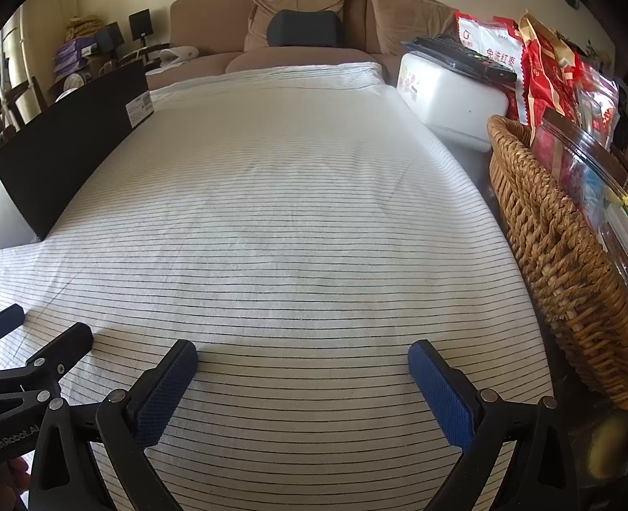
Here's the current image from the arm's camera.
**Question:** What depth does the camera see point 470,268 at (centimetres)?
**Answer:** 14.5

**Question:** How much distance separates the camera from point 148,391 (centimetres)?
**Answer:** 6.1

**Question:** How much distance separates the camera from point 470,218 (centimetres)?
**Answer:** 17.4

**Question:** Estimate the real-world distance between point 393,444 and point 461,287. In centimetres, please.
**Answer:** 9.8

**Question:** Point 477,374 or point 353,81: which one is nearer the camera?
**Answer:** point 477,374

